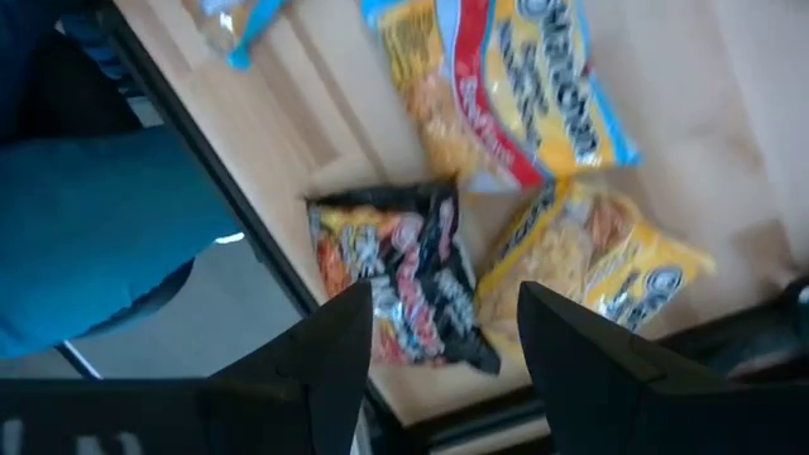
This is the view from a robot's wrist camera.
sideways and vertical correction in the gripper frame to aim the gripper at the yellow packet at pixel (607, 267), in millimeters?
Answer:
To center the yellow packet at pixel (607, 267) on the tool axis, the gripper moves 104 millimeters to the right and 52 millimeters down.
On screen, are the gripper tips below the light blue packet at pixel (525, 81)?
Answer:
Yes.
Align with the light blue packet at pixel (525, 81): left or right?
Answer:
Right, judging by the image.
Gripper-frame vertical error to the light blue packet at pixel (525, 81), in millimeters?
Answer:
Move the gripper 53 millimeters up.
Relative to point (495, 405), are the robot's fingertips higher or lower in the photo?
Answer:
The robot's fingertips are higher in the photo.
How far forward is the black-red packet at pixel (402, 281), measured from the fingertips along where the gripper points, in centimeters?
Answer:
Still 13 centimeters.
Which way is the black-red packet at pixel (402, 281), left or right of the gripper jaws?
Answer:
Easy: left.
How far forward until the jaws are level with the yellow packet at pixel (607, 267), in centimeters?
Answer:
It's 13 centimeters.
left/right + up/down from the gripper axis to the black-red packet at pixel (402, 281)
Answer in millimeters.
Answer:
It's 19 millimeters to the left and 64 millimeters down in the gripper's frame.
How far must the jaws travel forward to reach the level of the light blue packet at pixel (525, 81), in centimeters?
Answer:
The light blue packet at pixel (525, 81): 12 centimeters.
